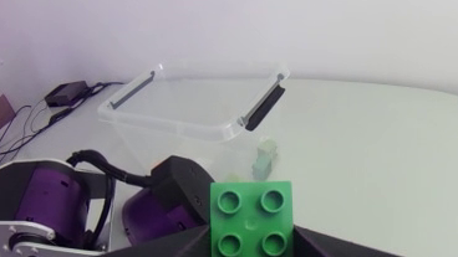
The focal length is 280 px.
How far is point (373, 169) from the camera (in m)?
0.459
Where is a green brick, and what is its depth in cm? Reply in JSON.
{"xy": [252, 217], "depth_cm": 10.9}
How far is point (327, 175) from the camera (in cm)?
46.9
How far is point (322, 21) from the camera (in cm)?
62.4
